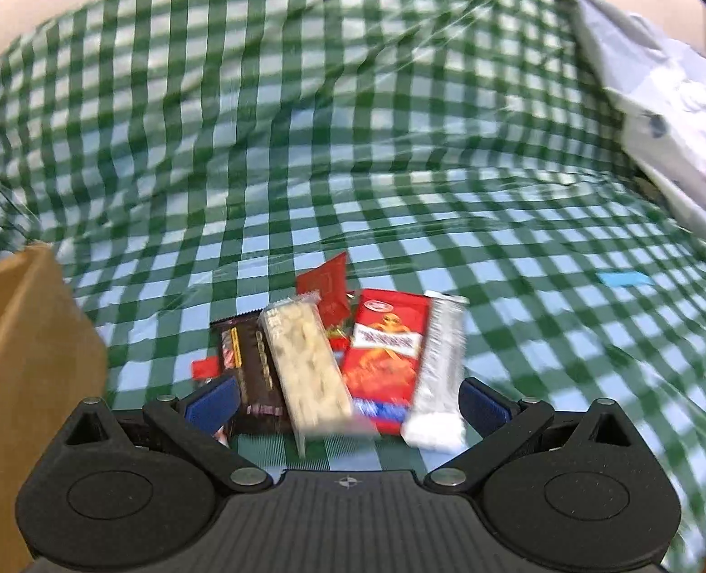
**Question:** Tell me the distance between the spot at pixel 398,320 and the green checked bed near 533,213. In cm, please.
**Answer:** 30.7 cm

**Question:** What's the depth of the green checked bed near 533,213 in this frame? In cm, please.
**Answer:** 44.0 cm

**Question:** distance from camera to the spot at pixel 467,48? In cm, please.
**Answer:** 43.2 cm

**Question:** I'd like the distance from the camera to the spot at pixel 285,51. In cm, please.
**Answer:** 38.9 cm

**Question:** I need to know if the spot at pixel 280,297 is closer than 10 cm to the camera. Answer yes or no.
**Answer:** no

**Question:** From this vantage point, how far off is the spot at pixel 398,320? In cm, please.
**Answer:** 28.5 cm

